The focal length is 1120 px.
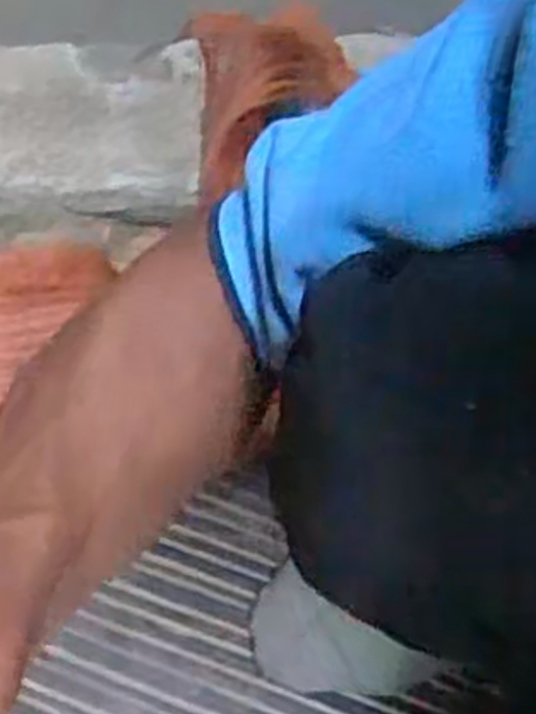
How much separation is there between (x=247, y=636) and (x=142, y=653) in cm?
6.4

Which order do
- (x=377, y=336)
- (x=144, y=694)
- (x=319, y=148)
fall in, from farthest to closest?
(x=144, y=694) > (x=319, y=148) > (x=377, y=336)

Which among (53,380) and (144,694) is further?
(144,694)

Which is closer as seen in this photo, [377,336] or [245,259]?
[377,336]

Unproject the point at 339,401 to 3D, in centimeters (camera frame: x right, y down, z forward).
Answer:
(2.2, 1.4, 34.7)

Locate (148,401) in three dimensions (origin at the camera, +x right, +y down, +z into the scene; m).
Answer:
(-0.039, 0.014, 0.362)

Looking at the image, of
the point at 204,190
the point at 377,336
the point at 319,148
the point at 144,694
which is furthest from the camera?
the point at 204,190

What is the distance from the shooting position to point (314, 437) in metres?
0.351

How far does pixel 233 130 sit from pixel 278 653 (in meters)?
0.662

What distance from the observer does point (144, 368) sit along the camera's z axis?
0.372 metres

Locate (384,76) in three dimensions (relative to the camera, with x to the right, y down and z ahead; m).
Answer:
(0.038, -0.093, 0.374)

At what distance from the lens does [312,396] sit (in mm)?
348

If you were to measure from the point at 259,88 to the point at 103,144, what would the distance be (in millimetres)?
179

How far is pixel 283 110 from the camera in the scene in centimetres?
119.9

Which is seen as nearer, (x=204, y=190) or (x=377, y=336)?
(x=377, y=336)

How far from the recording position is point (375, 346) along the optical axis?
33.9cm

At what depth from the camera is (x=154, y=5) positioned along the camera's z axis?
1.970 metres

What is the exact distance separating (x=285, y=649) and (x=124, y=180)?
2.155ft

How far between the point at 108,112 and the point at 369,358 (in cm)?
94.8

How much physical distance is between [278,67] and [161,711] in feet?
2.575

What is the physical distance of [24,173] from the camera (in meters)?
1.174

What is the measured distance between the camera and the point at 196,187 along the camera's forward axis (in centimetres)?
120.9

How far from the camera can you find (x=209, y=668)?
0.666 m
